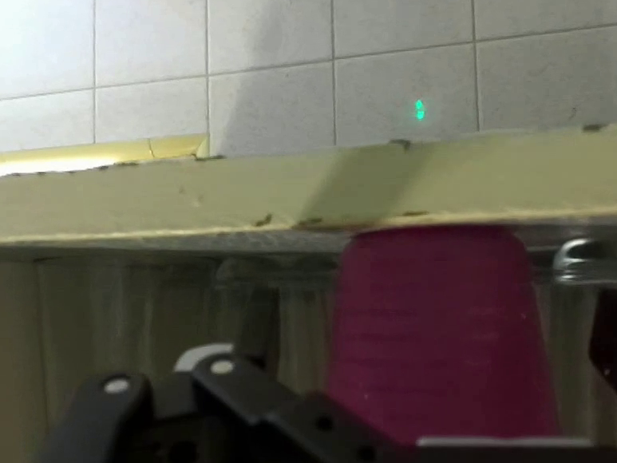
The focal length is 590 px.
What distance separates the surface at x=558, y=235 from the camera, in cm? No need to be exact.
18
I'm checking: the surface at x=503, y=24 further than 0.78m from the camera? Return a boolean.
False
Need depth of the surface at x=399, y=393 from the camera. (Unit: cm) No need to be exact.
15
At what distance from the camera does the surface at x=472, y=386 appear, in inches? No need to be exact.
6
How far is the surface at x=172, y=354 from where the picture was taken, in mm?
293
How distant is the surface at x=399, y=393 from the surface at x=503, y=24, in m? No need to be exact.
0.36
